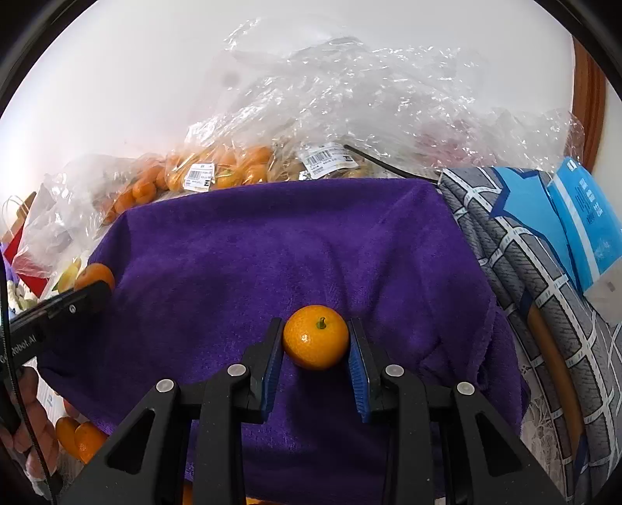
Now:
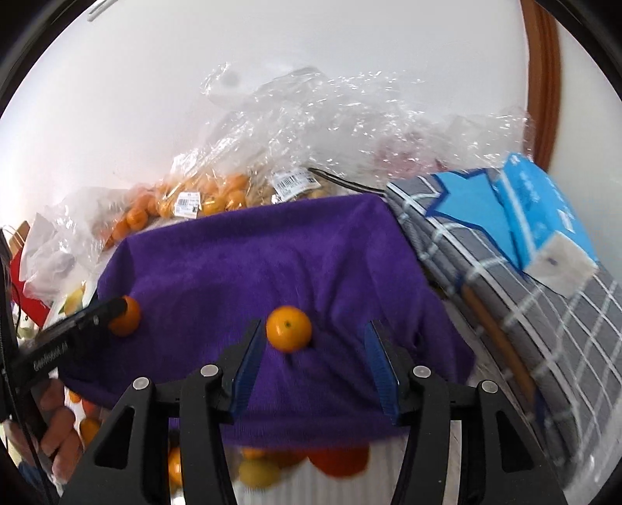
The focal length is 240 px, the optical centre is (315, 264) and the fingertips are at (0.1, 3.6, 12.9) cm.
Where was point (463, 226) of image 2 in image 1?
[530, 232]
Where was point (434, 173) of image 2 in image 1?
[492, 166]
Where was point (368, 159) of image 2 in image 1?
[413, 142]
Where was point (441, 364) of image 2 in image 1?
[505, 405]
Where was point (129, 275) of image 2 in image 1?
[125, 254]
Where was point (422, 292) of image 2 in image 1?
[491, 312]
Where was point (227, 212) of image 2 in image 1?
[245, 186]
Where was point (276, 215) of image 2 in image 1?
[305, 194]
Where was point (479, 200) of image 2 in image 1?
[537, 204]
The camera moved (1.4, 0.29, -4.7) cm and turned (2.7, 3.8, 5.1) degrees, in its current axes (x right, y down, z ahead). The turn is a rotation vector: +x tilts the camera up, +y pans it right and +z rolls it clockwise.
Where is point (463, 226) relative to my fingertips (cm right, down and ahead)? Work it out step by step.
Match in image 1: (530, 232)
Lens distortion: too large to triangulate
Estimated depth ≈ 17.5 cm
Right of the camera ≈ 12.6 cm
Down from the camera ≈ -3.3 cm
From the fingertips = (right, down, depth) − fingertips = (12.6, -3.3, 17.5) − (0.1, 3.6, 12.9) = (12.5, -6.9, 4.6) cm
Between the fingers? no
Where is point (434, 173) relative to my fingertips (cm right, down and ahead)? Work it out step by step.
Match in image 1: (492, 166)
Lens distortion: too large to triangulate
Estimated depth ≈ 22.6 cm
Right of the camera ≈ 13.1 cm
Down from the camera ≈ -10.0 cm
From the fingertips = (right, down, depth) − fingertips = (13.1, -10.0, 22.6) − (0.1, 3.6, 12.9) = (13.0, -13.6, 9.7) cm
Between the fingers? no
